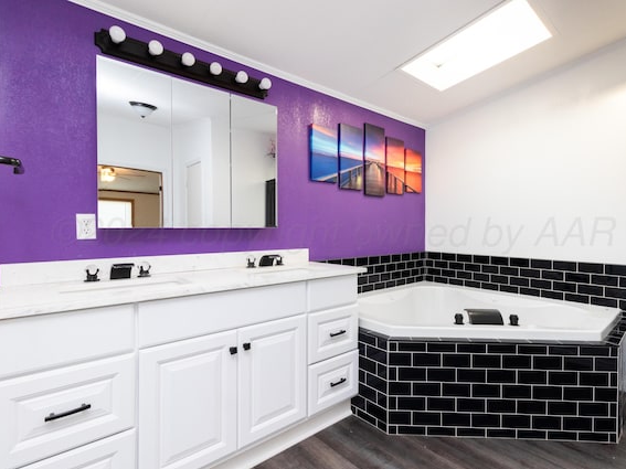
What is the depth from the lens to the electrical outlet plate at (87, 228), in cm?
162.6
